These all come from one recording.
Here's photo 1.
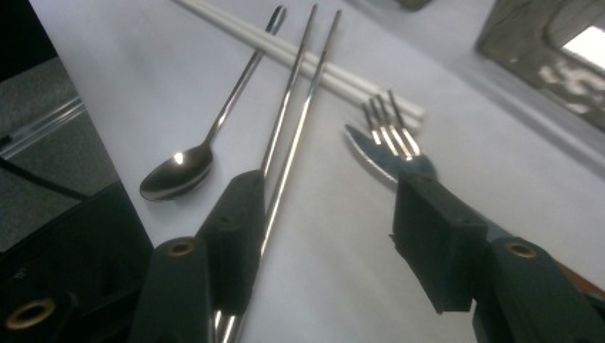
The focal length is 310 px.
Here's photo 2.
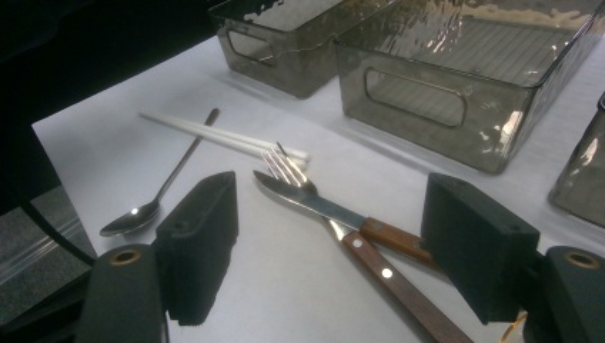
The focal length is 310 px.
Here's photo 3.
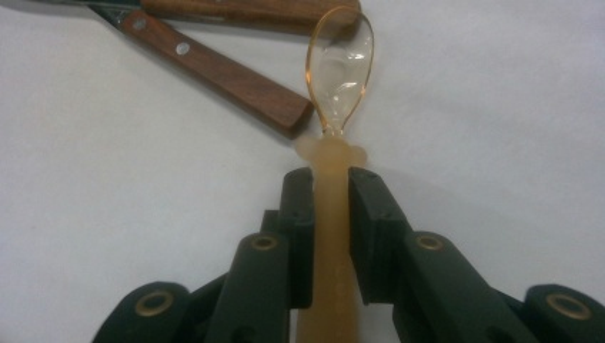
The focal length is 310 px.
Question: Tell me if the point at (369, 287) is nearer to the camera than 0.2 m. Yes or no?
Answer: yes

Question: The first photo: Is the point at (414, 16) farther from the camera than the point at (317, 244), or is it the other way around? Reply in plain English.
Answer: Of the pair the point at (414, 16) and the point at (317, 244), the one farther out is the point at (414, 16).

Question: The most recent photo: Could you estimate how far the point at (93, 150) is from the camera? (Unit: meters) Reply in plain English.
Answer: The picture puts the point at (93, 150) at a depth of 0.132 m.

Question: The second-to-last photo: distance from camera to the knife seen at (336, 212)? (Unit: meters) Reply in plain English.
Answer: The knife seen at (336, 212) sits 0.224 m from the camera.

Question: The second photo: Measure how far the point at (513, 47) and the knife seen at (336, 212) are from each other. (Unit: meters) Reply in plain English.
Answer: In the real scene, the point at (513, 47) and the knife seen at (336, 212) are separated by 0.291 m, point to point.

